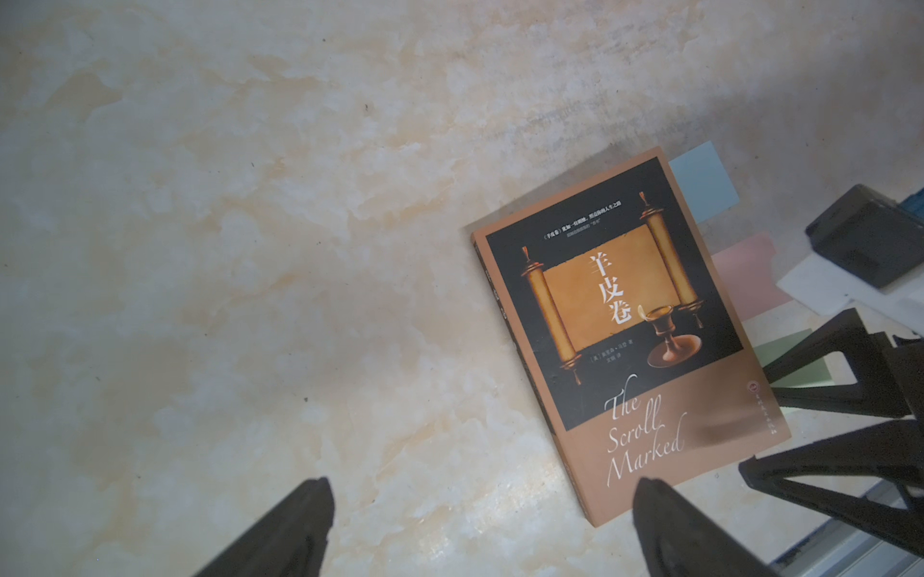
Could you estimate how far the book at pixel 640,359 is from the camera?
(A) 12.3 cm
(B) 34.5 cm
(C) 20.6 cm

C

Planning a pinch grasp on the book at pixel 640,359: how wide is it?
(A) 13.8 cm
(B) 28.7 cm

A

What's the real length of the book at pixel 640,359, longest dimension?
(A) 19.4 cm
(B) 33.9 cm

A

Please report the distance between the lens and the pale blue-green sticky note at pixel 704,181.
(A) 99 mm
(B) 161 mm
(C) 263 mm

C

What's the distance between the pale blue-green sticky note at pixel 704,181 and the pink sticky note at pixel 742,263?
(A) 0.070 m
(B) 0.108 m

A

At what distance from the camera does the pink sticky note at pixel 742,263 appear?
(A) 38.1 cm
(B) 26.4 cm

B

